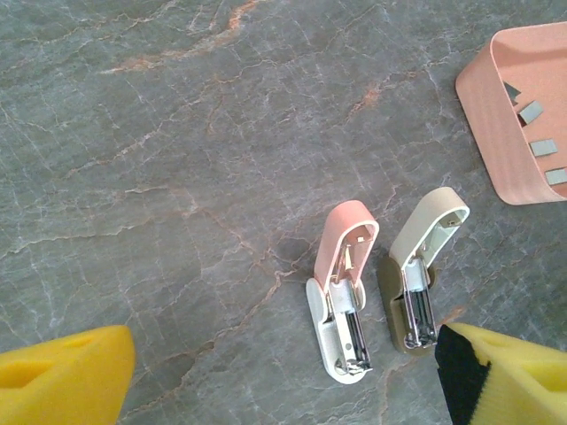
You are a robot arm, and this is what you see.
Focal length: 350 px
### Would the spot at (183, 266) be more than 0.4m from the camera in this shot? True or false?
false

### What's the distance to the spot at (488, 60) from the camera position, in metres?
Around 0.243m.

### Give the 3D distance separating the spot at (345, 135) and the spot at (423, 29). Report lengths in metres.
Around 0.130m.

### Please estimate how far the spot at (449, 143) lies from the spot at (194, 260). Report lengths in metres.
approx 0.212m

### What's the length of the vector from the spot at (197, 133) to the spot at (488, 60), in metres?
Close to 0.209m.

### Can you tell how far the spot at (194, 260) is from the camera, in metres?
Close to 0.206m.

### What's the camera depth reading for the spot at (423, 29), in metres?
About 0.290m.

